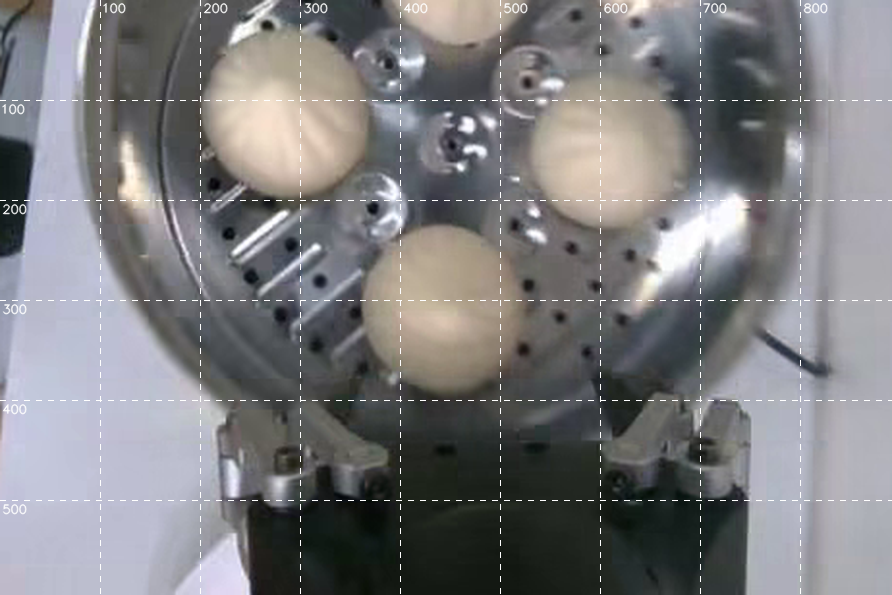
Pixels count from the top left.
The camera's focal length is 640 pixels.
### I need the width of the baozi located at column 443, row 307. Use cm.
about 6.7 cm

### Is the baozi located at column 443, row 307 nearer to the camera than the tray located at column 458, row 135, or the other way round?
the baozi

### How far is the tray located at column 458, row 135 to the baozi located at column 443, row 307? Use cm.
about 9.9 cm

